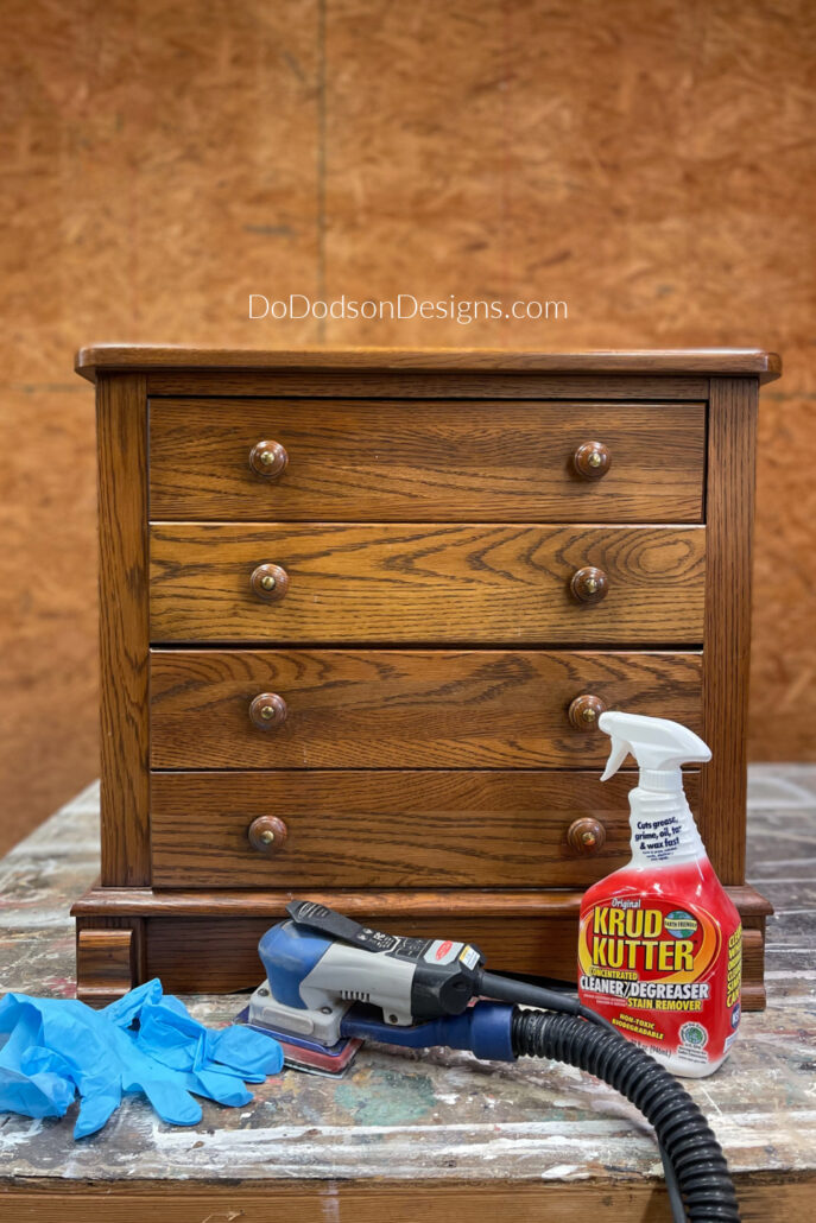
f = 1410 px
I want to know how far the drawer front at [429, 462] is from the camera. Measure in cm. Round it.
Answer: 116 centimeters
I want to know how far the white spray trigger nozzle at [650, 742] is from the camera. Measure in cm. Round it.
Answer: 108 centimeters
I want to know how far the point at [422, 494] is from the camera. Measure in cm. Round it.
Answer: 116 centimeters
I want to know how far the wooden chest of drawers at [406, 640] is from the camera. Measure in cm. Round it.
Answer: 117 centimeters
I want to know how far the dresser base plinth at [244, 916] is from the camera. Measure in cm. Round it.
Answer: 116 centimeters
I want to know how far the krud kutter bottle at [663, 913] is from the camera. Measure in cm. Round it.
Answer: 105 centimeters
